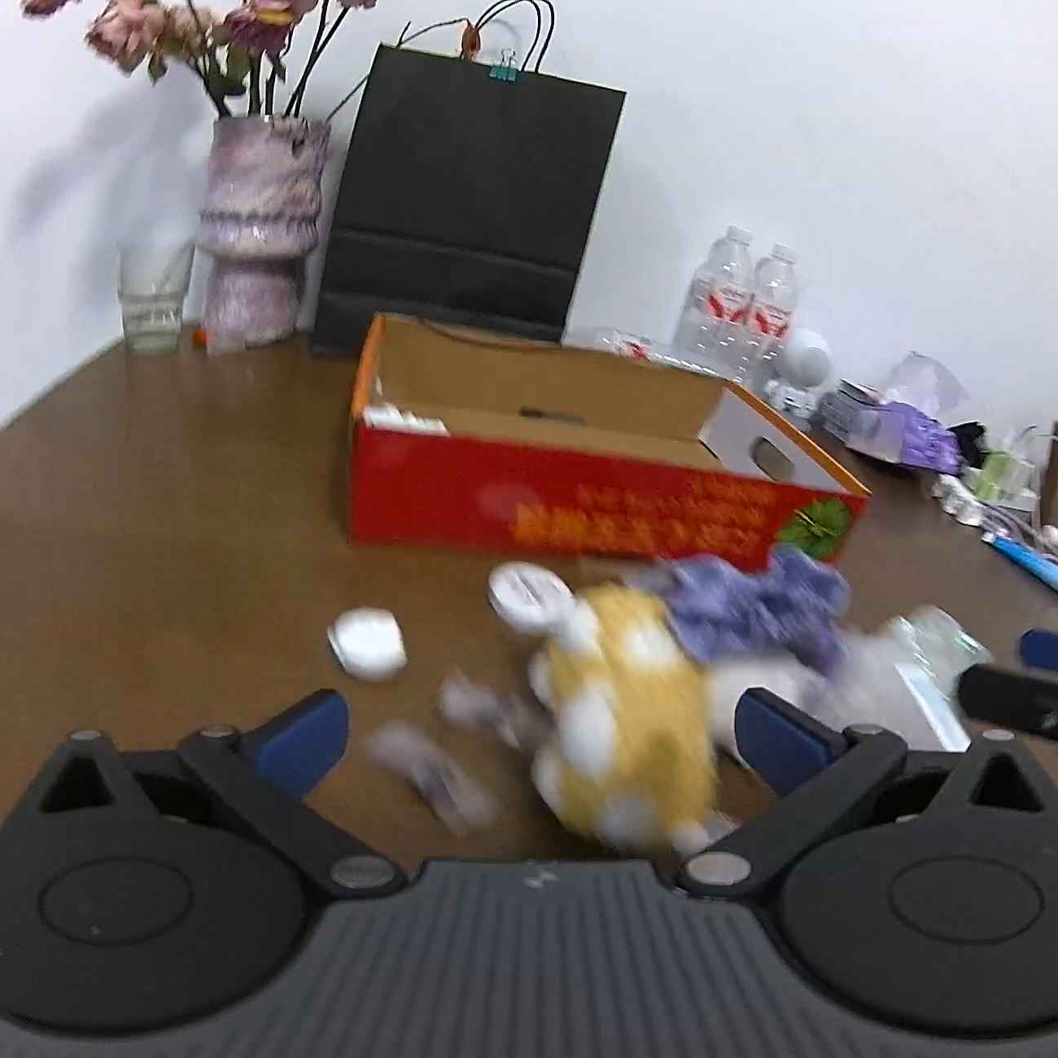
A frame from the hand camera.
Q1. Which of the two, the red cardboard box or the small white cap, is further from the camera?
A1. red cardboard box

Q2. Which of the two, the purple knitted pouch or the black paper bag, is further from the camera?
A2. black paper bag

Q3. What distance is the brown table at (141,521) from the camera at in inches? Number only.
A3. 11.2

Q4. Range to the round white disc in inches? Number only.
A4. 11.9

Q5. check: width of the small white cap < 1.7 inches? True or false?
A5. true

